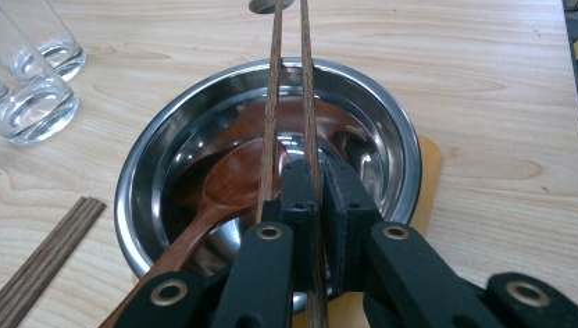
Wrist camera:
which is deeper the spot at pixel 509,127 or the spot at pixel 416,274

Farther: the spot at pixel 509,127

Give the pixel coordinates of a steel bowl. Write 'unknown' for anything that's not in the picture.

138,200

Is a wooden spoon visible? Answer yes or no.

yes

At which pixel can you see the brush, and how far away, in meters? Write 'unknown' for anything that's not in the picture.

unknown

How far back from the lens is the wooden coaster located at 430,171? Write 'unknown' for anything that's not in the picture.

It's roughly 0.169 m from the lens.

